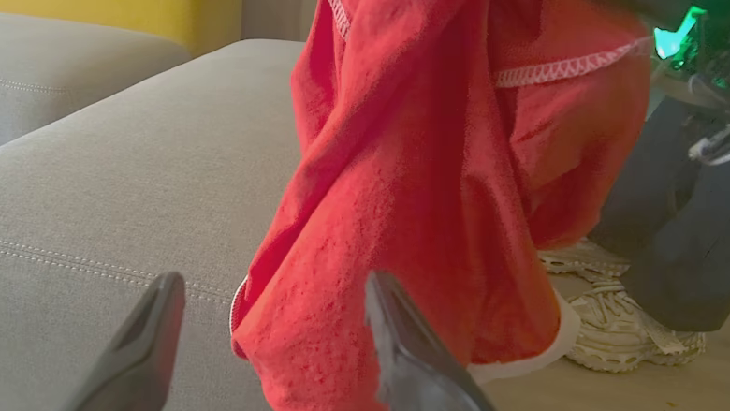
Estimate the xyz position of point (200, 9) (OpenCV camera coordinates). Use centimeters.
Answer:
(-43.5, -52.1, 117.9)

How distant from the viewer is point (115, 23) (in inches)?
45.77

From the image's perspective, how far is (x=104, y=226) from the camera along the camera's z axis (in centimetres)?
37.4

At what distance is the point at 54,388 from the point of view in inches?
15.30

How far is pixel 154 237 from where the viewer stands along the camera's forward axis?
37.3 centimetres

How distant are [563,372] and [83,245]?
2.658 ft

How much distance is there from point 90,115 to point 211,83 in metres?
0.228

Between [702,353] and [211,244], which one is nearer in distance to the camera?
[211,244]

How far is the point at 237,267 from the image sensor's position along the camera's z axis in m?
0.365

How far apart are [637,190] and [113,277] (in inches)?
39.46

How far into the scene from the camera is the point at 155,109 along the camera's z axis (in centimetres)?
58.9

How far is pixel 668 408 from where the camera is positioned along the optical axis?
835 millimetres

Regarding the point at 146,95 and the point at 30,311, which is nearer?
the point at 30,311

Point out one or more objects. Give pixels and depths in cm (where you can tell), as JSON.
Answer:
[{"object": "hanging clothing", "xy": [423, 186]}, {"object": "seat", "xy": [67, 186], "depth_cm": 40.3}]

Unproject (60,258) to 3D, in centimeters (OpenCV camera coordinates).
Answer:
(-26.2, 4.5, 35.4)

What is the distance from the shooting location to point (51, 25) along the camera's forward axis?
3.465ft

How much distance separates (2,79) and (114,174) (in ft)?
1.736

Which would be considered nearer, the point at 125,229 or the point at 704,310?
the point at 125,229
